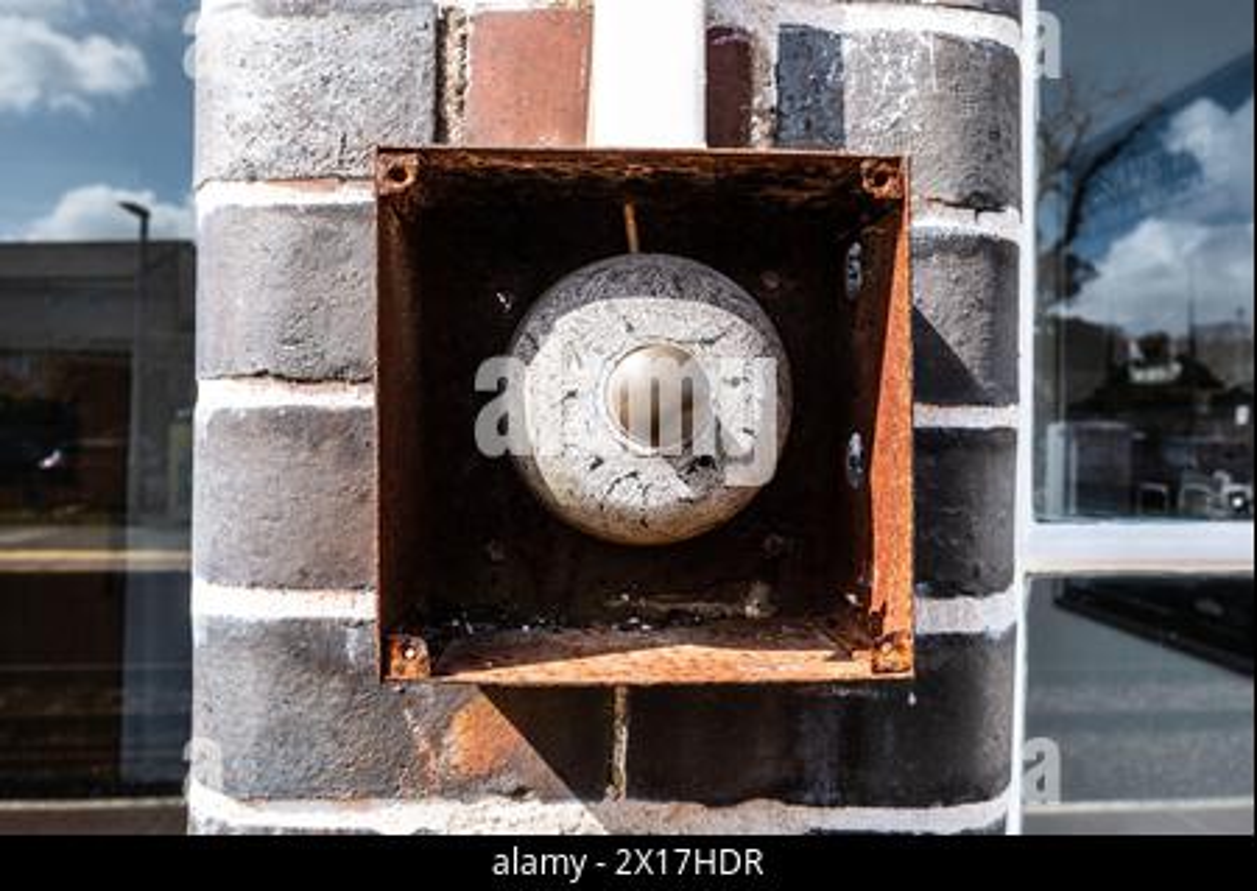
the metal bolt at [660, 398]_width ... 1.4 inches
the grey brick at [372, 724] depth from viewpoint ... 25.9 inches
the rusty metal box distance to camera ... 26.6 inches
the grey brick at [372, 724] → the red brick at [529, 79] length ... 9.5 inches
